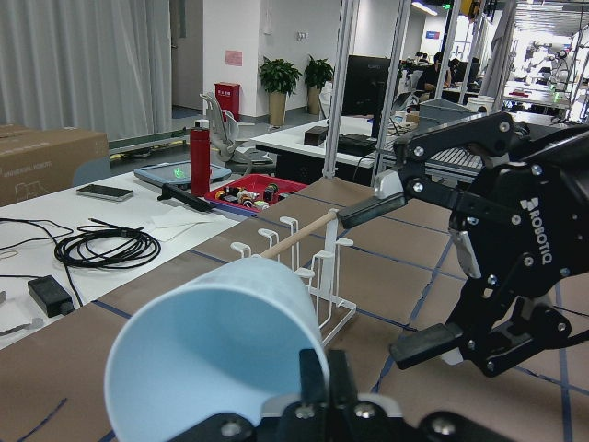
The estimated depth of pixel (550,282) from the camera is 0.24 m.
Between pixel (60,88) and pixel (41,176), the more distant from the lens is pixel (60,88).
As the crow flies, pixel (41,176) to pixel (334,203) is 2.29 m.
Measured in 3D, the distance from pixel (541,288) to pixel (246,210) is 1.06 m.
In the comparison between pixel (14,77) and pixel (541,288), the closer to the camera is pixel (541,288).
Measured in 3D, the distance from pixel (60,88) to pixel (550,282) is 4.07 m.
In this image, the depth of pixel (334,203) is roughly 1.24 m.
